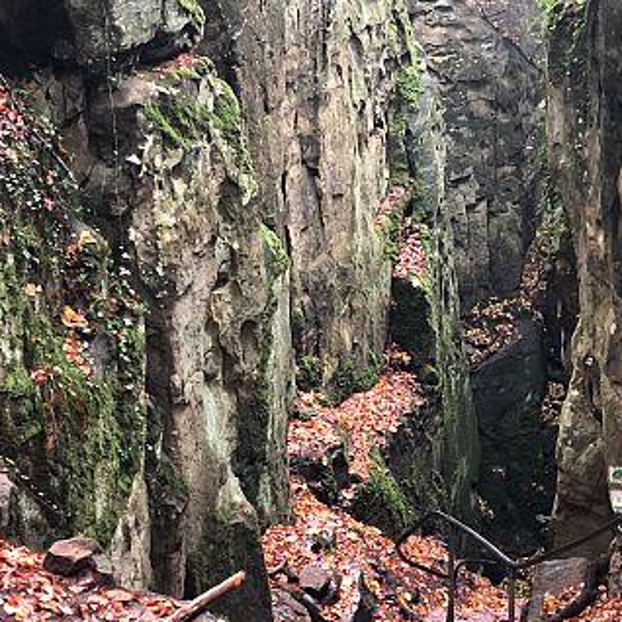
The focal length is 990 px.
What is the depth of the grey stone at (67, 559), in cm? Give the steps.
Edge pixels: (43, 562), (98, 551)
Actual size ≈ 39.3 cm
Size in pixels = √((98 − 43)² + (562 − 551)²) = 56 px
Depth = focal length × actual size / size in pixels = 990 × 39.3 / 56 = 694.8 cm
